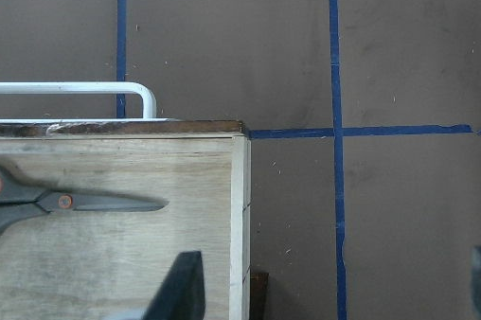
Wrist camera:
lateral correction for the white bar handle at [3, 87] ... left
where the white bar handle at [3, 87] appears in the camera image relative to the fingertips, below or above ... above
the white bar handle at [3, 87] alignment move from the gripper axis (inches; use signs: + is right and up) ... (-10, 2)
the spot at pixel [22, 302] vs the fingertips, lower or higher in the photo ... lower
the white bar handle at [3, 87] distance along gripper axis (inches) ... 8
